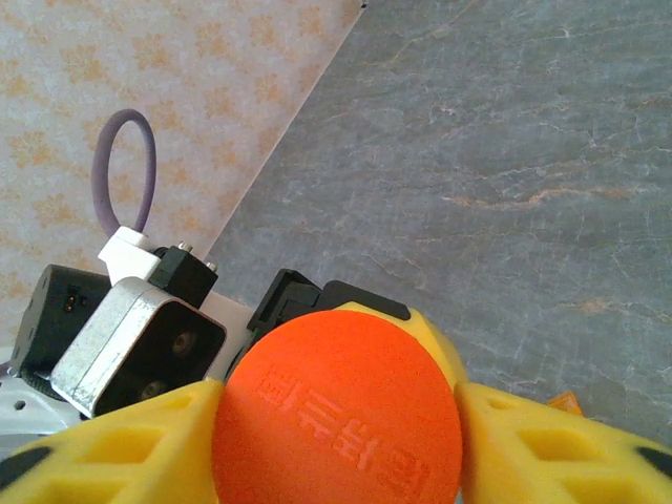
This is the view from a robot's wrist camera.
The distance from pixel column 251, row 227 to the round orange cap at column 341, row 411 is 609mm.
From the lens, the round orange cap at column 341, row 411 is about 80mm away.
Between pixel column 429, row 372 and pixel column 517, row 271, the nearer to the camera turns out to be pixel column 429, row 372.
Along the optical axis, pixel column 164, row 240 lies beyond pixel column 605, row 265 by 419mm.
Comparing how far pixel column 395, row 260 and pixel column 566, row 240 are from the camera, the nearer is pixel column 566, row 240.
The picture puts pixel column 251, row 227 at a depth of 667mm.
The estimated distance from pixel column 517, row 271 to pixel column 395, row 260 is 134mm.
